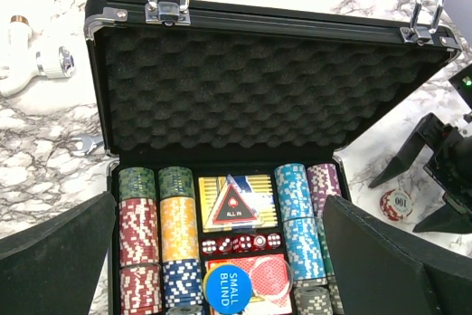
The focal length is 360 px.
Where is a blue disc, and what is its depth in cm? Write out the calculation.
Pixel: (229, 287)
Edges: (228, 264), (228, 314)
Span in pixels = 314 - 264 = 50 px
Physical span ≈ 5.0 cm
Depth = focal length * physical span / span in pixels = 360 * 5.0 / 50 = 36.0 cm
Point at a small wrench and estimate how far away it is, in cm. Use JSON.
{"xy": [90, 142], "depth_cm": 43.2}
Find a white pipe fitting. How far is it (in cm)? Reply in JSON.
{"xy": [52, 64], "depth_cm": 42.6}
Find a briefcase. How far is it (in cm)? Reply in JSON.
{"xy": [223, 91], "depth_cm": 32.3}
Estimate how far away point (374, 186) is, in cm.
49.8
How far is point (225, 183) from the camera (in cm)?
42.3
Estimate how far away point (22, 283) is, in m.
0.086
